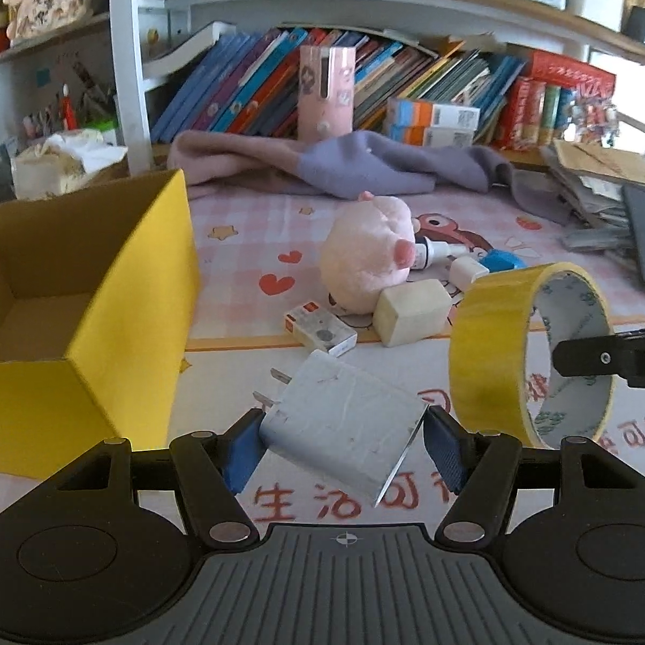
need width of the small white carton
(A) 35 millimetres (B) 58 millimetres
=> A
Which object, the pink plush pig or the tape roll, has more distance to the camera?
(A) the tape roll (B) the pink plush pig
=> B
